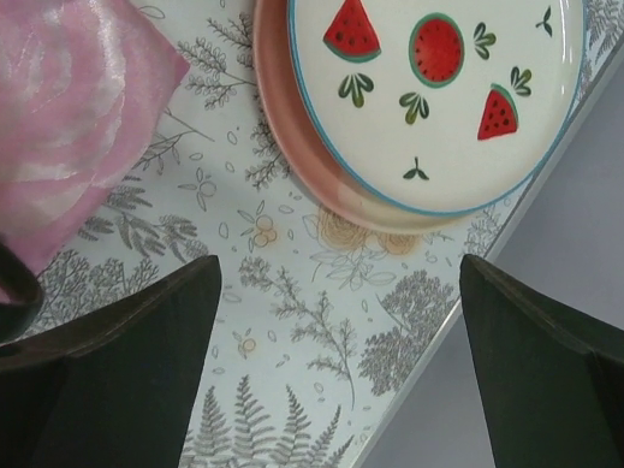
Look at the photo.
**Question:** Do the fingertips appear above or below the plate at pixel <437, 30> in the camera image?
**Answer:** below

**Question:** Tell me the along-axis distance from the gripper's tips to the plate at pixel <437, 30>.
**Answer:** 6.6in

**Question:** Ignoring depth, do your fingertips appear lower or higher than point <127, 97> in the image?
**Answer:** lower

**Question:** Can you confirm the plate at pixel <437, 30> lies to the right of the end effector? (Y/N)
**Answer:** Y

